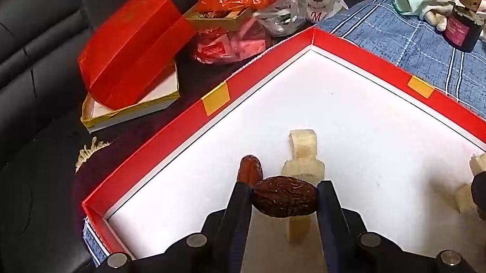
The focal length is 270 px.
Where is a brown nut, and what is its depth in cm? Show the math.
Position in the image: (279, 196)
Opposite edges: (284, 176), (284, 217)
Span in pixels = 217 − 176 = 41 px
True span ≈ 1.8 cm
Distance = focal length × true span / span in pixels = 270 × 1.8 / 41 = 11.9 cm
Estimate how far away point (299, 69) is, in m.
0.261
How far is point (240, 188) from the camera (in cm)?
11.3
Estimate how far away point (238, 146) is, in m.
0.198
